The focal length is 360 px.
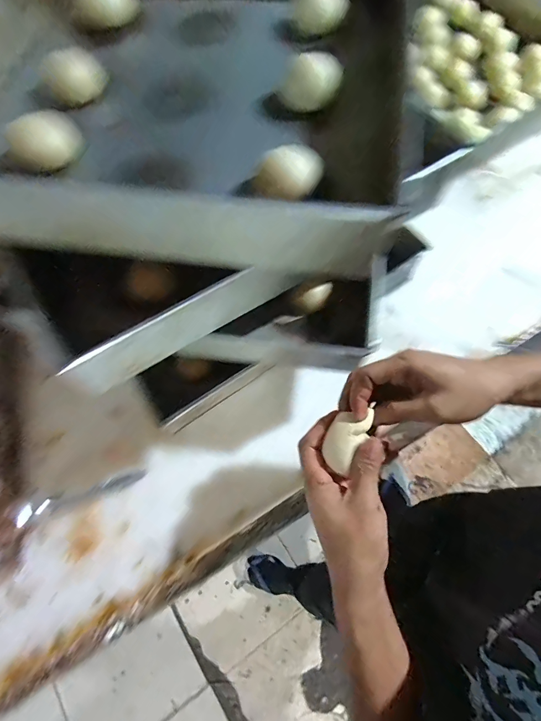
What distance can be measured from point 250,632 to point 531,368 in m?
1.278

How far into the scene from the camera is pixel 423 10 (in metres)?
0.758

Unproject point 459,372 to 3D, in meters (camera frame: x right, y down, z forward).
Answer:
(0.150, 0.009, 0.282)

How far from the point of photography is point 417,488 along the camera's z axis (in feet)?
4.340

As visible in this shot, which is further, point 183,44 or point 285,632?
point 285,632

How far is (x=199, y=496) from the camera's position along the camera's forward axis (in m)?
0.412

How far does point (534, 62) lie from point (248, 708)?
179.9 cm

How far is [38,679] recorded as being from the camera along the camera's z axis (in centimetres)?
37.3

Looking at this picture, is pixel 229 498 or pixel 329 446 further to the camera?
pixel 229 498

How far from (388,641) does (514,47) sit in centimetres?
99.7

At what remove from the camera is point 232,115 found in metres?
0.348

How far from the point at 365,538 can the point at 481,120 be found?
0.705m

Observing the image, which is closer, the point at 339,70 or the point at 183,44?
the point at 339,70

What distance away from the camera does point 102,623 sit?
388 mm

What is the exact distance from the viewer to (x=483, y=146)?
0.604 metres

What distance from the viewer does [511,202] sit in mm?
582

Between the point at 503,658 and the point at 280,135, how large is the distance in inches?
17.71

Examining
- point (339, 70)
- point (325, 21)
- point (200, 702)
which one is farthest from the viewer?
point (200, 702)

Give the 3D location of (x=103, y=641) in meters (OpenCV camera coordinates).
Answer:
(-0.182, 0.306, 0.386)

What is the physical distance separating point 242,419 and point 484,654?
1.048 feet

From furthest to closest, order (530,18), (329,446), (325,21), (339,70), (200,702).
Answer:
(200,702) → (530,18) → (325,21) → (339,70) → (329,446)

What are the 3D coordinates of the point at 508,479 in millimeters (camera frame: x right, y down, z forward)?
(890, 445, 1327)

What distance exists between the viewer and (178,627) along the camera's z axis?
3.849 feet
